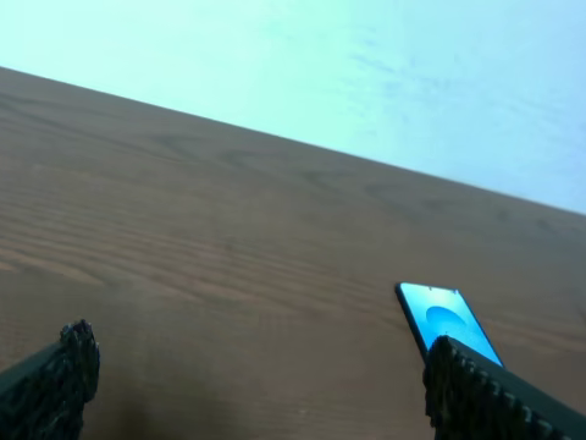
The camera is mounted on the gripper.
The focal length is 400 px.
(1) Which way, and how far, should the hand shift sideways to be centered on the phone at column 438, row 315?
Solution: Right 16.7 cm
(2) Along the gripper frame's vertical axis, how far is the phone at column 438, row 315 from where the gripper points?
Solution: Down 17.2 cm
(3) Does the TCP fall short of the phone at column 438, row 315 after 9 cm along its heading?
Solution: Yes
